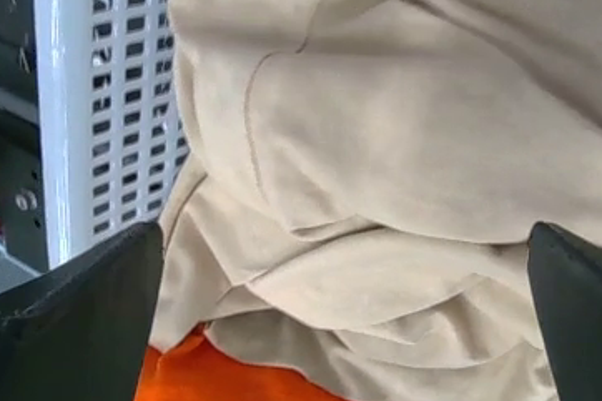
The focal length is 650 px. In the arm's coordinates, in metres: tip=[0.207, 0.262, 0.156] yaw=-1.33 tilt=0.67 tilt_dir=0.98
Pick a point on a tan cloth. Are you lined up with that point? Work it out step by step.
Tan cloth: pixel (419, 72)
Going straight down, the gripper lands at: (428, 154)
Gap right in the picture ≈ -0.004 m
Gap up in the picture ≈ 0.024 m
Picture right, in the arm's axes = (cos(yaw), sin(yaw)) = (cos(-1.33), sin(-1.33)) = (0.238, -0.971)
Picture up, in the arm's axes = (-sin(yaw), cos(yaw)) = (0.971, 0.238)
Move = gap right · picture right + gap up · picture up = -0.004 · (0.238, -0.971) + 0.024 · (0.971, 0.238) = (0.022, 0.010) m
Goal = tip + move = (0.207, 0.262) + (0.022, 0.010) = (0.229, 0.272) m
Length of the move = √(0.022² + 0.010²) = 0.024 m
Lined up (within 0.02 m)? 0.024 ≥ 0.02, so no
